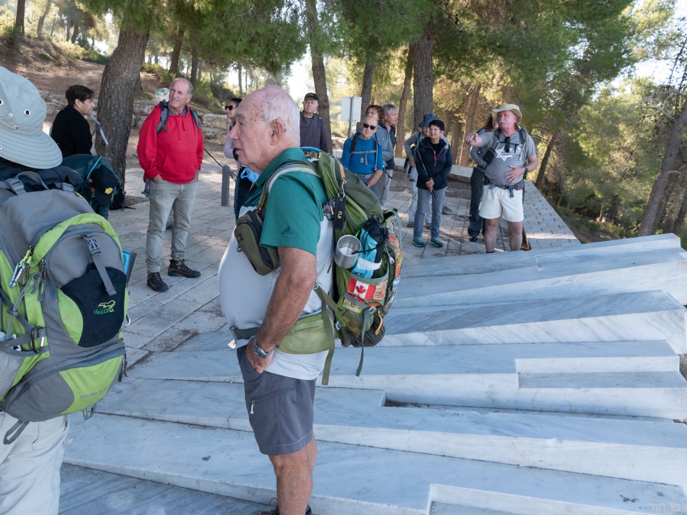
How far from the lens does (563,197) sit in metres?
35.5

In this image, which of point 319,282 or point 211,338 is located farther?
point 211,338

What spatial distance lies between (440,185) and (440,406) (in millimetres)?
4429

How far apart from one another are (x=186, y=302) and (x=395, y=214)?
11.4 ft

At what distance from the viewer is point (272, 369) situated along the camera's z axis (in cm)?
205

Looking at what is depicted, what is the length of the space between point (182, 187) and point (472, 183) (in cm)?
490

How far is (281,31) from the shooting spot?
751 centimetres

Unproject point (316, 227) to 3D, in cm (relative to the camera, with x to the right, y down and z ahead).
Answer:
(-9, -10, 191)

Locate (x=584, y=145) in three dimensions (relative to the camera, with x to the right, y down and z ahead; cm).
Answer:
(1174, -544, 2722)

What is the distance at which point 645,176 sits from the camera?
22849mm

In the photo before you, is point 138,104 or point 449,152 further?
point 138,104

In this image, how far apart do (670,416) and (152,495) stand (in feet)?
9.87

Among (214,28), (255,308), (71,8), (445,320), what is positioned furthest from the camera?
(71,8)

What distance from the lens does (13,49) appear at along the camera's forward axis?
23.5m

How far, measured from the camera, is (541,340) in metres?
4.02

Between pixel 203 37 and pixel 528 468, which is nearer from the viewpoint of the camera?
pixel 528 468

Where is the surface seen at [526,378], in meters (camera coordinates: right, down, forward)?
(1.18, 0.78, 3.61)

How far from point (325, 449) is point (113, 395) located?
1.47 metres

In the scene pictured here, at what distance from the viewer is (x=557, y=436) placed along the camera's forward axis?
9.77ft

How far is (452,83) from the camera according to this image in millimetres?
24139

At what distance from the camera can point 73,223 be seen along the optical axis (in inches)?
62.3

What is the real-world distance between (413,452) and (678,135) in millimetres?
20870

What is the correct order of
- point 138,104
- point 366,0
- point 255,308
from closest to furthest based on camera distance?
1. point 255,308
2. point 366,0
3. point 138,104
